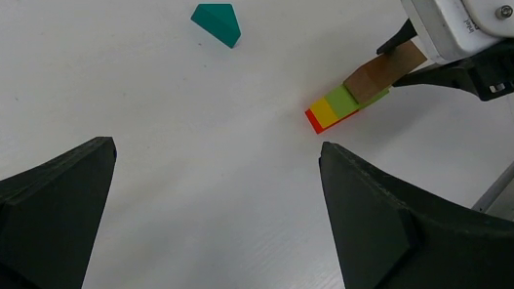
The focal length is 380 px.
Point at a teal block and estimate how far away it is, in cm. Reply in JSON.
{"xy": [216, 22], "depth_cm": 35.1}
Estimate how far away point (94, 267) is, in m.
0.258
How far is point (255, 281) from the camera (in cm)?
29.3
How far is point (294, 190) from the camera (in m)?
0.335
